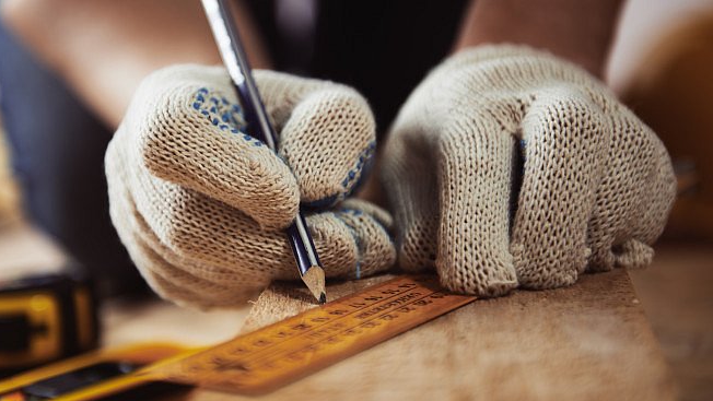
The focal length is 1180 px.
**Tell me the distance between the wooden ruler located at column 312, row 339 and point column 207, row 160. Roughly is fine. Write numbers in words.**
eight centimetres

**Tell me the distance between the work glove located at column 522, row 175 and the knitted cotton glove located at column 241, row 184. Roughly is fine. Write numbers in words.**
twelve centimetres

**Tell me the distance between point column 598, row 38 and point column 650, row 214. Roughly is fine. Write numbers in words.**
twenty-three centimetres

